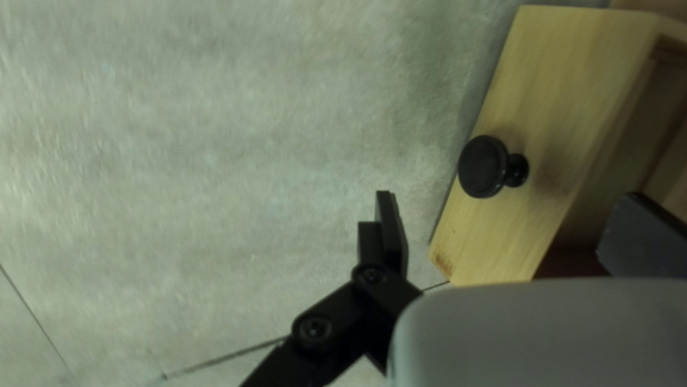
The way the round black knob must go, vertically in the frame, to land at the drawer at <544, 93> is up.
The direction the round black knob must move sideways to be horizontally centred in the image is left.
